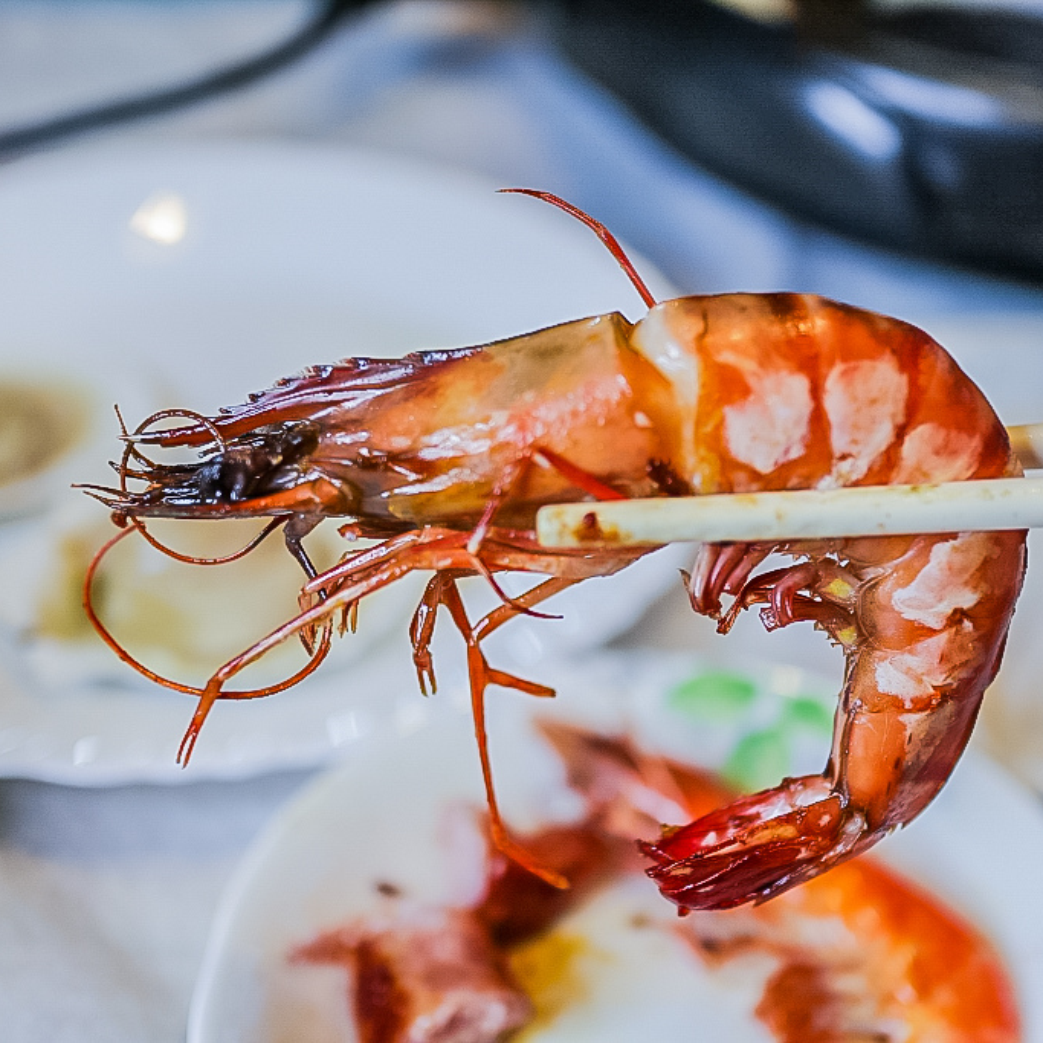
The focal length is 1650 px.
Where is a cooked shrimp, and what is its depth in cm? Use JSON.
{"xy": [640, 440], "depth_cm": 18.2}
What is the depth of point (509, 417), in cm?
18.0
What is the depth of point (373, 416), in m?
0.181
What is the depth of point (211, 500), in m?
0.176
